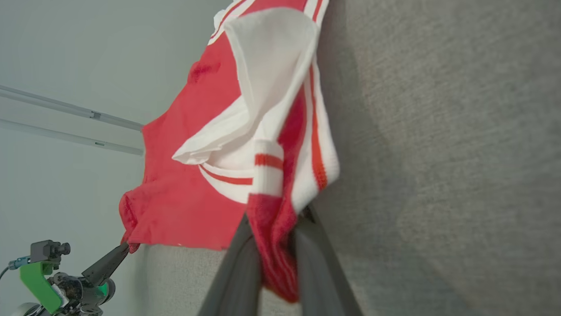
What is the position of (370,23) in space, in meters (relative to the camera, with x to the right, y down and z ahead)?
(0.043, -0.065, 0.123)

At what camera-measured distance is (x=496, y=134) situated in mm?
79

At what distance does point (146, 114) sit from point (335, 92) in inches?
41.33

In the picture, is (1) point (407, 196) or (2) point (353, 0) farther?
(2) point (353, 0)

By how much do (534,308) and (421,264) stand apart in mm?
31

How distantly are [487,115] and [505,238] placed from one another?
3.8 centimetres

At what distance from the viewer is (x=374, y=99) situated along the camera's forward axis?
114mm

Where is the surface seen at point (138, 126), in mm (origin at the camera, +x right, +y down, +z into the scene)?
(-611, -136, 1052)

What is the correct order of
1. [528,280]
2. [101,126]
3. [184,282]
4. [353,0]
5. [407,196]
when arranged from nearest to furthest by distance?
[528,280] < [407,196] < [353,0] < [184,282] < [101,126]

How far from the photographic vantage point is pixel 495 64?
3.22 inches

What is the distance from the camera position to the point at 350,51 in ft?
0.424

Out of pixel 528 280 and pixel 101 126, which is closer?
pixel 528 280

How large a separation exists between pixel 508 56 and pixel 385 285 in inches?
3.51

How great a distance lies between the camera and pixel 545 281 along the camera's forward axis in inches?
2.58

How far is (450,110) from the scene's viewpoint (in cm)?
9.0

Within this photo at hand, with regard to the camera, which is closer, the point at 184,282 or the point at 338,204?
the point at 338,204

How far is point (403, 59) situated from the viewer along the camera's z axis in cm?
10.7

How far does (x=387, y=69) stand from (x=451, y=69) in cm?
2.6

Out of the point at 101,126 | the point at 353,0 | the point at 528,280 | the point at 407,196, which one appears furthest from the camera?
the point at 101,126

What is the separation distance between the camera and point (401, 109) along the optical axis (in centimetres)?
10.4

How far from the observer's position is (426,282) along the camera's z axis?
8.8cm

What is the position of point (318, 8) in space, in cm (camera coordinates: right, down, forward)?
(2.1, -8.1, 13.8)

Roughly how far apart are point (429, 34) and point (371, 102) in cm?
3.3
